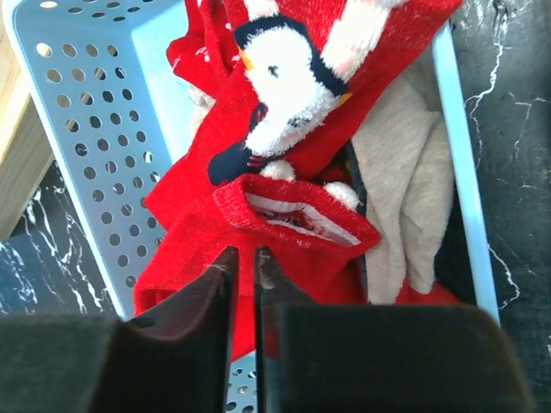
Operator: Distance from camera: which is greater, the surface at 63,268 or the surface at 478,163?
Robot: the surface at 63,268
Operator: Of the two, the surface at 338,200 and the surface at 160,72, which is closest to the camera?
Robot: the surface at 338,200
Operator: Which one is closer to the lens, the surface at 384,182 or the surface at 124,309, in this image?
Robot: the surface at 384,182
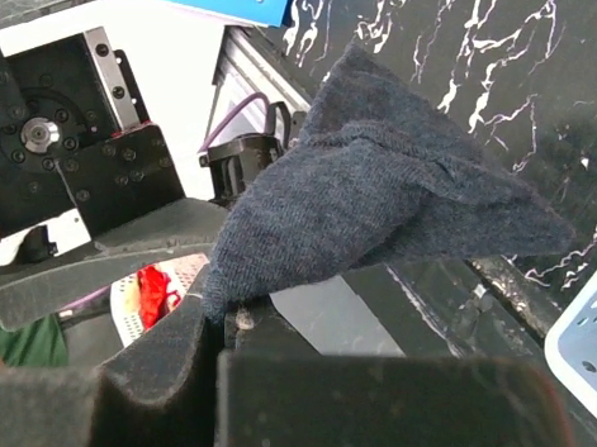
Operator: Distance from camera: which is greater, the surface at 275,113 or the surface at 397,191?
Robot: the surface at 275,113
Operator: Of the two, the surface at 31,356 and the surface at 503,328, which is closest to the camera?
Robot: the surface at 503,328
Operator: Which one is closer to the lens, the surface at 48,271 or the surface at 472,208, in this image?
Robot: the surface at 472,208
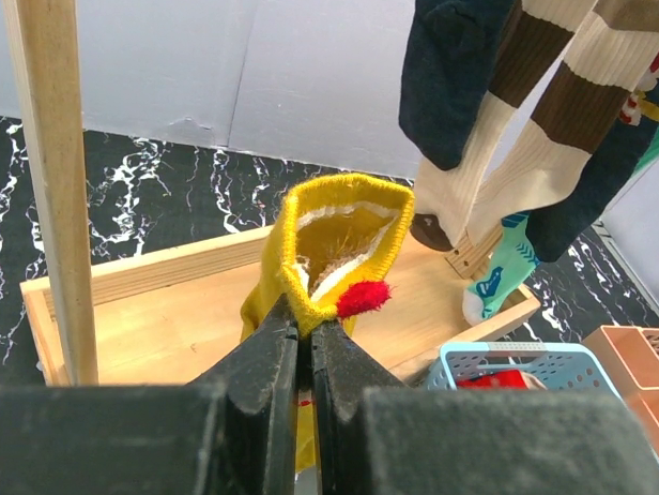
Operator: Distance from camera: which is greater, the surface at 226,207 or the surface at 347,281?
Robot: the surface at 226,207
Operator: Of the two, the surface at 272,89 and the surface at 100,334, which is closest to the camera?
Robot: the surface at 100,334
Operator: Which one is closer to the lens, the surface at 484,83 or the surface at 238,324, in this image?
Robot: the surface at 484,83
